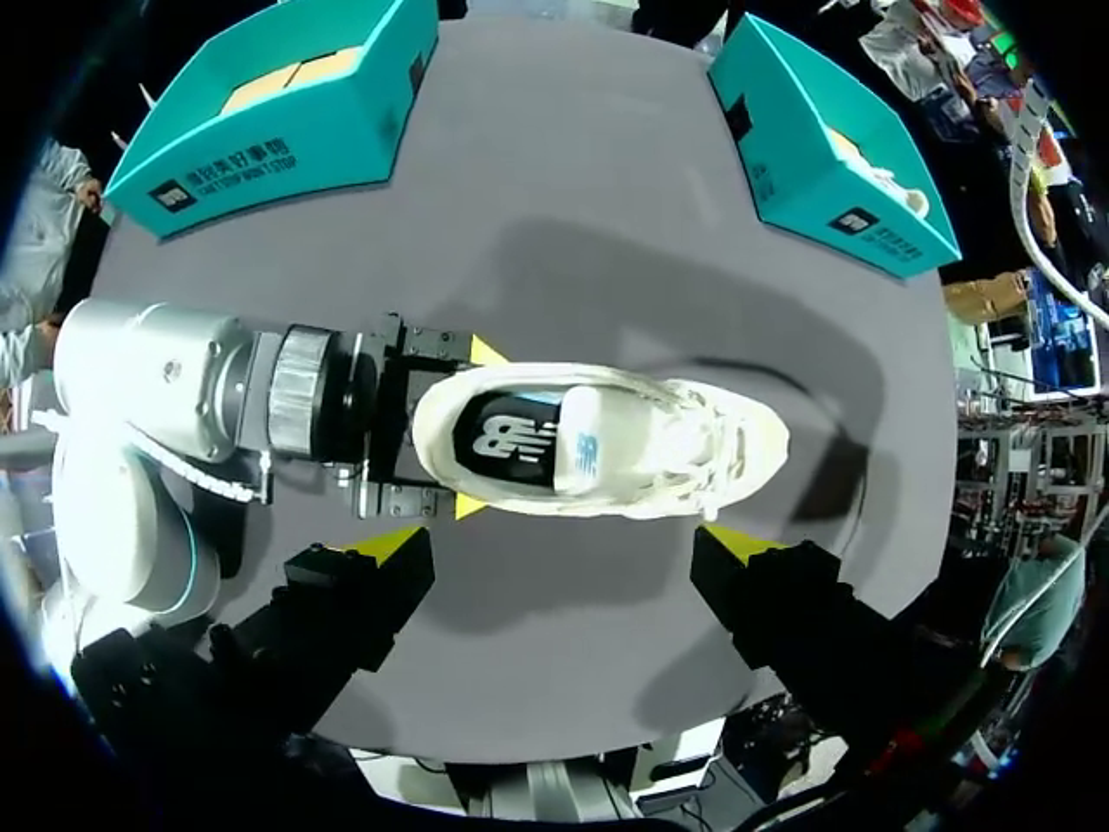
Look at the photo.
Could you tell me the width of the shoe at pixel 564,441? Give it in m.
0.084 meters.
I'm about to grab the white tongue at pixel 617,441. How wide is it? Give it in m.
0.063 meters.
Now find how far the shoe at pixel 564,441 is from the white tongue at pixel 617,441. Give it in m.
0.032 meters.
